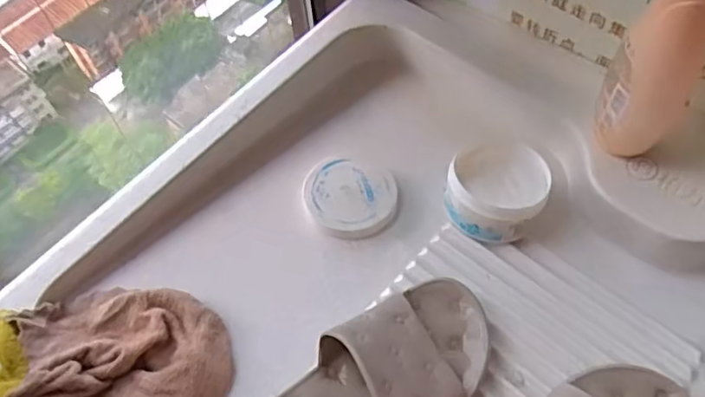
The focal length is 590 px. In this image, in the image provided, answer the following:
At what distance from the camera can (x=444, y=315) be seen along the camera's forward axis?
1.700 ft

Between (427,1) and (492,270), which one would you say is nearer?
(492,270)

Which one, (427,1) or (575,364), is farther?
(427,1)

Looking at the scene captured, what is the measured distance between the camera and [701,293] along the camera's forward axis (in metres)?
0.56

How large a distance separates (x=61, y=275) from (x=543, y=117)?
509 millimetres

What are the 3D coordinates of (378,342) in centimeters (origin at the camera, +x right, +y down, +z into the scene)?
(2.0, 11.0, 45.4)

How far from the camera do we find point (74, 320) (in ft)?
1.77

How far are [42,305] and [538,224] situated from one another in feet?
1.56

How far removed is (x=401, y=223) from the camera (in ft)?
1.93

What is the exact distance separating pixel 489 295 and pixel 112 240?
14.31 inches

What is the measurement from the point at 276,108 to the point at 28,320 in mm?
316

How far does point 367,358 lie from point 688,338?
0.30 m

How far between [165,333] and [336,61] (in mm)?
350

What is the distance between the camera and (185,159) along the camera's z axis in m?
0.60

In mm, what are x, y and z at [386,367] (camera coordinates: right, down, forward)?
(26, 126, 443)

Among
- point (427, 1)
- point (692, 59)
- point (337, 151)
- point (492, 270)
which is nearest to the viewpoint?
point (692, 59)

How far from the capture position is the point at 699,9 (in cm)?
42.8

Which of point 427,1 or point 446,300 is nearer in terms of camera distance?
point 446,300

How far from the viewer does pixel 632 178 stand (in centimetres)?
56.3

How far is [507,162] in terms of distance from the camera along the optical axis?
1.907ft

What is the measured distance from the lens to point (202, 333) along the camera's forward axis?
51.1 cm

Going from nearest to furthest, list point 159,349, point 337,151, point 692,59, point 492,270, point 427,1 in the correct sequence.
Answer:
point 692,59 < point 159,349 < point 492,270 < point 337,151 < point 427,1

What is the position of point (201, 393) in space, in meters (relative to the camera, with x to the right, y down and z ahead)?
(-0.123, 0.159, 0.483)
